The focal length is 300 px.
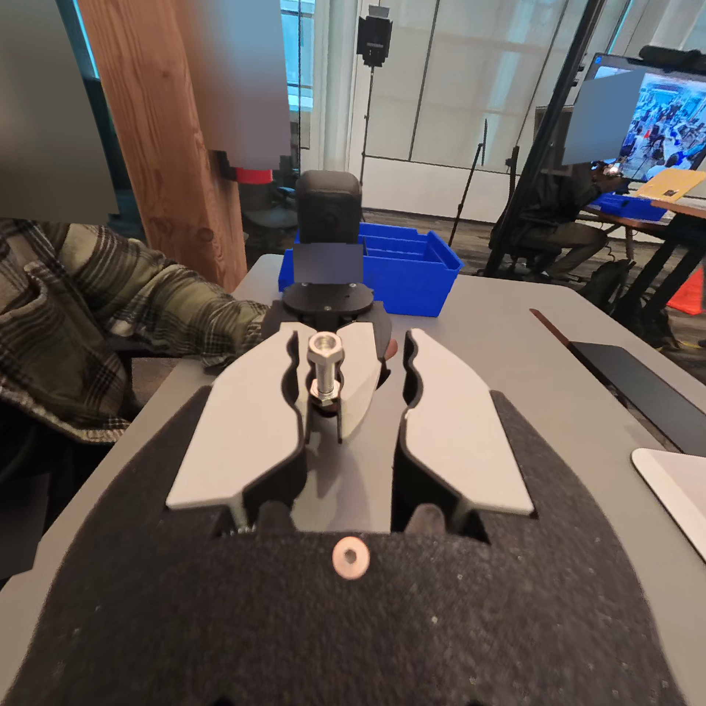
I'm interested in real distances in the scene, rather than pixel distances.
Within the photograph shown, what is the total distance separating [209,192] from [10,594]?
0.695m

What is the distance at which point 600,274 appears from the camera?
225.7cm

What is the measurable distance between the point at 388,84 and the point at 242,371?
5.244 metres

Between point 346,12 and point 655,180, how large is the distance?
12.074 feet

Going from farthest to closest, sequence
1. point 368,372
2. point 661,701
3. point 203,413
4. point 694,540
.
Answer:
point 694,540 → point 368,372 → point 203,413 → point 661,701

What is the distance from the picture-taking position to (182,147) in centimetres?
59.9

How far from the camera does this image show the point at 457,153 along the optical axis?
4356mm

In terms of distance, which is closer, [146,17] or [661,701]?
[661,701]

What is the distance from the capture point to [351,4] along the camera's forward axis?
10.947ft

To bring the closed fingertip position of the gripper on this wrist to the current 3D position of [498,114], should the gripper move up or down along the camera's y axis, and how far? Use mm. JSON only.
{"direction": "up", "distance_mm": 3289}

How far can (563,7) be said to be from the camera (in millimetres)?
3491

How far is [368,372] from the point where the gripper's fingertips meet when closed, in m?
0.041

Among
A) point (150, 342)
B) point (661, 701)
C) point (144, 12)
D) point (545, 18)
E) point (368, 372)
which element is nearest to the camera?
point (661, 701)

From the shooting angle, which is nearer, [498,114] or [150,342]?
[150,342]

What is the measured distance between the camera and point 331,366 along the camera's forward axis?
5.99 inches

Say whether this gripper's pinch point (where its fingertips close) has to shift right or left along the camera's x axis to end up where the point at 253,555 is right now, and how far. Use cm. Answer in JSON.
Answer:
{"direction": "left", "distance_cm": 1.6}

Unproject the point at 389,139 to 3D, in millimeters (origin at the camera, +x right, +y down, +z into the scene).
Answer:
(521, -3070, 4261)

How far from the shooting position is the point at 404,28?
11.858 feet

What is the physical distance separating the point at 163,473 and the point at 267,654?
0.043 m

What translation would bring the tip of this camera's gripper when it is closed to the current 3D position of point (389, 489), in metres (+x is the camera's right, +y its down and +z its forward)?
(0.033, 0.132, 0.123)

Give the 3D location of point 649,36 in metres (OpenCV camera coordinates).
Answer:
(3.429, -3.663, 3.429)

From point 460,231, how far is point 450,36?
2.258 m

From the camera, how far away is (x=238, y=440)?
74mm

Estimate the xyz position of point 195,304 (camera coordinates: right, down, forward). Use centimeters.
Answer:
(-19.2, -5.9, 36.1)

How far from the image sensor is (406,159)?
440.1 centimetres

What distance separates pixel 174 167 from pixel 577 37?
122.5 centimetres

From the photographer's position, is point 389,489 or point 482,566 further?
point 389,489
